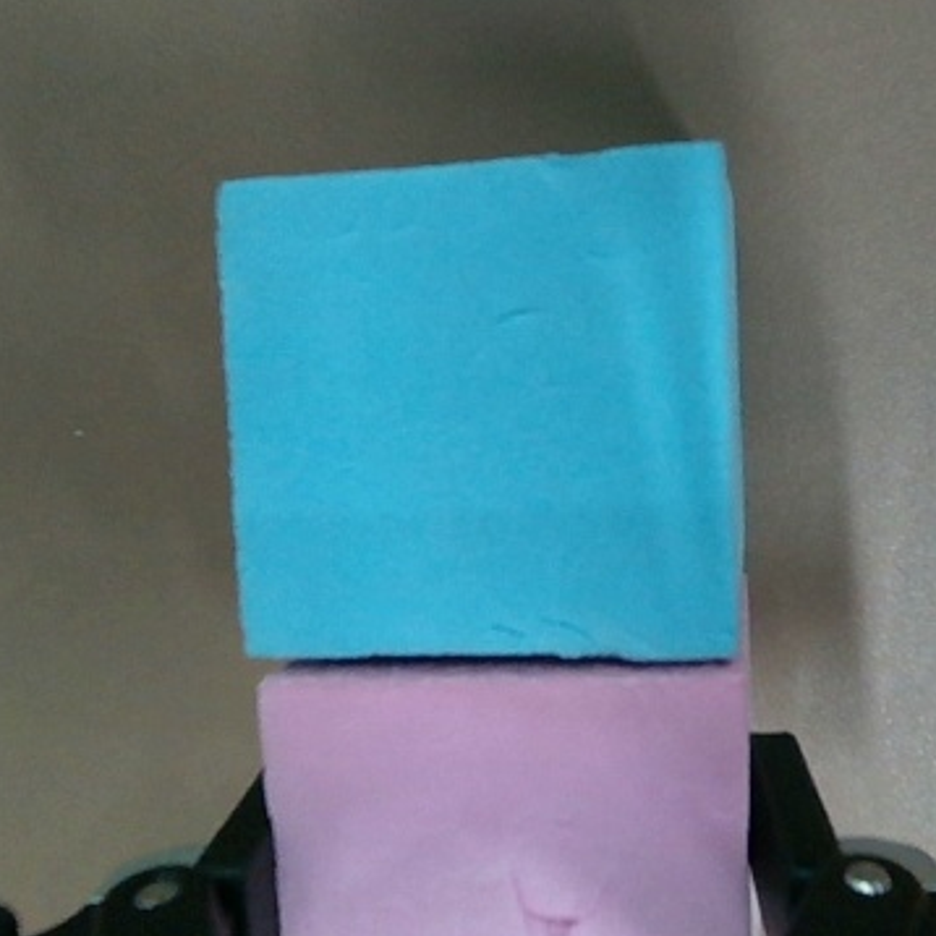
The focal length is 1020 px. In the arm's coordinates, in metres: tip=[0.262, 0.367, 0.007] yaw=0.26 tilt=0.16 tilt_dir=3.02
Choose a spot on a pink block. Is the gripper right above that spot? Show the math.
Pink block: pixel (511, 843)
Spot straight below the gripper: (540, 772)
Error right in the picture ≈ 0.006 m (as if seen from straight overhead; perspective puts the point's pixel left of the landing spot)
Error up in the picture ≈ 0.010 m (as if seen from straight overhead; perspective puts the point's pixel below the landing spot)
Picture right, in the arm's axes = (cos(yaw), sin(yaw)) = (cos(0.26), sin(0.26)) = (0.966, 0.257)
Picture up, in the arm's axes = (-sin(yaw), cos(yaw)) = (-0.257, 0.966)
Move = error right × picture right + error up × picture up = 0.006 × (0.966, 0.257) + 0.010 × (-0.257, 0.966) = (0.003, 0.011) m
Goal = tip + move = (0.262, 0.367) + (0.003, 0.011) = (0.265, 0.378) m
Length of the move = √(0.003² + 0.011²) = 0.011 m
Lined up (within 0.02 m)? 0.011 < 0.02, so yes
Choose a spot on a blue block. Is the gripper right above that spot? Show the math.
Blue block: pixel (482, 354)
Spot straight below the gripper: (540, 772)
Error right in the picture ≈ 0.003 m
Error up in the picture ≈ 0.067 m
Picture right, in the arm's axes = (cos(yaw), sin(yaw)) = (cos(0.26), sin(0.26)) = (0.966, 0.257)
Picture up, in the arm's axes = (-sin(yaw), cos(yaw)) = (-0.257, 0.966)
Move = error right × picture right + error up × picture up = 0.003 × (0.966, 0.257) + 0.067 × (-0.257, 0.966) = (-0.014, 0.065) m
Goal = tip + move = (0.262, 0.367) + (-0.014, 0.065) = (0.248, 0.432) m
Length of the move = √((-0.014)² + 0.065²) = 0.066 m
Lined up (within 0.02 m)? 0.066 ≥ 0.02, so no
